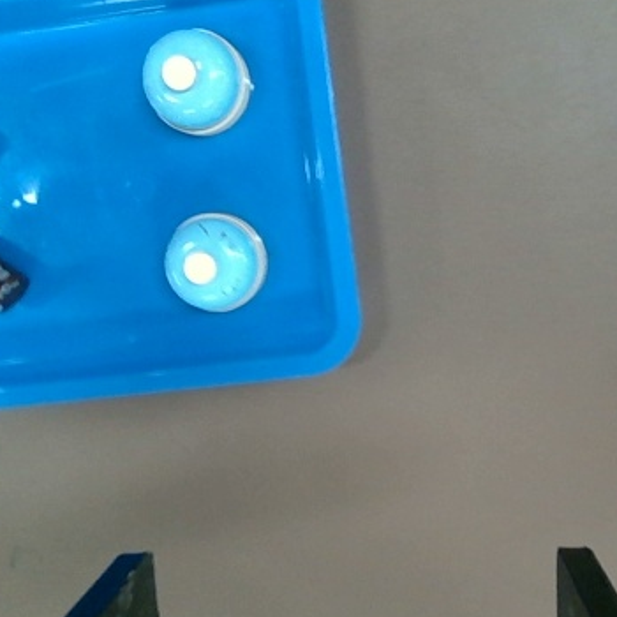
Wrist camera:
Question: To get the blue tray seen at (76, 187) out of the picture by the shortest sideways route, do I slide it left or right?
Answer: left

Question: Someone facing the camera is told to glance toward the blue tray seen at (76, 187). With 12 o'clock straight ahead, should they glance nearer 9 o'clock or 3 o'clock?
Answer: 3 o'clock

